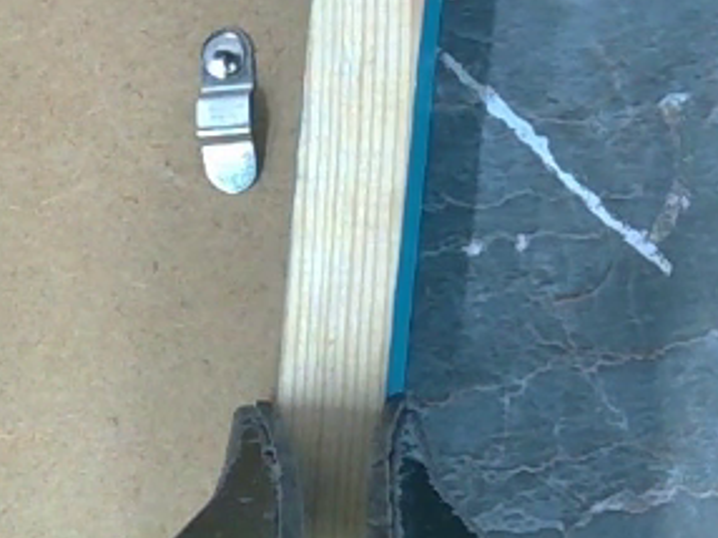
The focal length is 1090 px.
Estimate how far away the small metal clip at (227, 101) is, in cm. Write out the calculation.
Actual span: about 2.3 cm
Edges: (227, 28), (227, 192)
Apparent span = 192 - 28 = 164 px
Depth = focal length * actual span / apparent span = 1090 * 2.3 / 164 = 15.3 cm
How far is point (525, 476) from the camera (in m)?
0.160
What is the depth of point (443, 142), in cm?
15.8
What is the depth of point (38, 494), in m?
0.166
